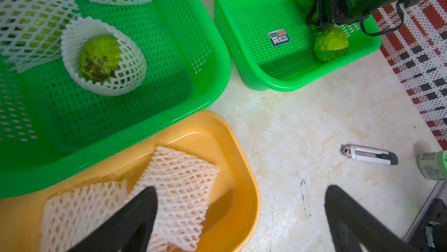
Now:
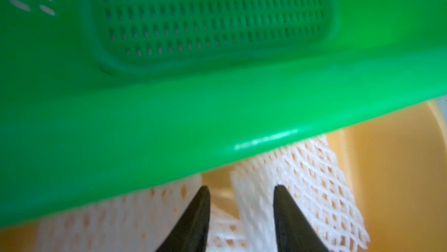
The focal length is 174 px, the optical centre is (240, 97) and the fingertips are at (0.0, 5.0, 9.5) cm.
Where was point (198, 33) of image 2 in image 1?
[115, 119]
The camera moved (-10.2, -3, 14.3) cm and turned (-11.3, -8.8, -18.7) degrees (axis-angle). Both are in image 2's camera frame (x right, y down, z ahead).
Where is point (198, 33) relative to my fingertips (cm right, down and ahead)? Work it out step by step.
Match in image 1: (115, 119)
Lens distortion: small
Corrected for the turn = (115, 119) rotated by (11.3, 8.8, 18.7) degrees = (155, 51)
Parallax in x = 155 - 198 = -43 px
Pixels from centre = 155 - 240 = -85 px
Depth = (focal length * move right - pixels from centre * move ahead) / parallax = (174 * (-10.2) - (-85) * 14.3) / (-43) = (-1774.8 - (-1215.5)) / (-43) = -559.3 / (-43) = 13.0 cm
Right of the camera ~ -3.1 cm
Down from the camera ~ -4.5 cm
Offset = (right, down, depth) - fingertips = (-3.1, -4.5, 13.0) - (0.0, 5.0, 9.5) = (-3.1, -9.5, 3.5) cm
Would closing now pinch that exact spot? no
